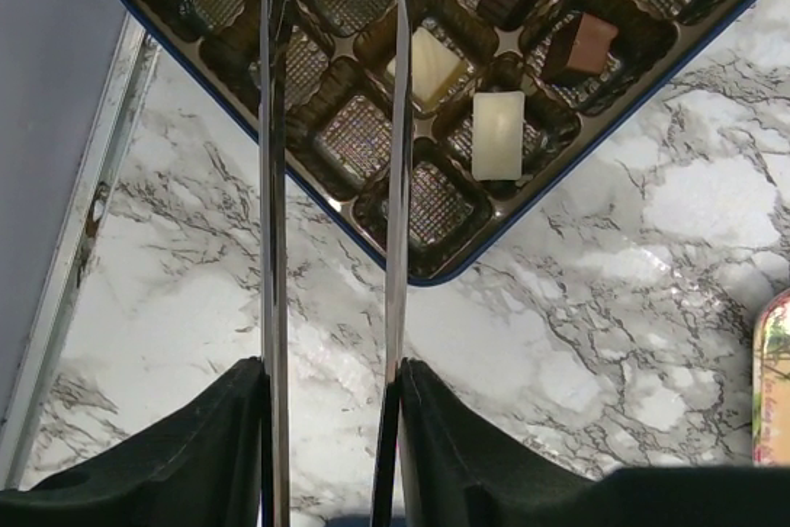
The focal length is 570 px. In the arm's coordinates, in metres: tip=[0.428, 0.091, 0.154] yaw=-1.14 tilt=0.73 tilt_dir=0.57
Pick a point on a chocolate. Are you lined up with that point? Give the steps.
Chocolate: at (578, 52)
Where the gripper would land if it went straight down: (378, 297)
Error right in the picture: about 0.079 m
Error up in the picture: about 0.101 m
Picture right, in the arm's axes = (cos(yaw), sin(yaw)) = (cos(-1.14), sin(-1.14)) = (0.418, -0.909)
Picture up, in the arm's axes = (-sin(yaw), cos(yaw)) = (0.909, 0.418)
Move = error right * picture right + error up * picture up = 0.079 * (0.418, -0.909) + 0.101 * (0.909, 0.418) = (0.125, -0.030) m
New position = tip + move = (0.428, 0.091) + (0.125, -0.030) = (0.553, 0.061) m
Length of the move = sqrt(0.125^2 + (-0.030)^2) = 0.129 m
Lined up (within 0.02 m)? 0.129 >= 0.02, so no
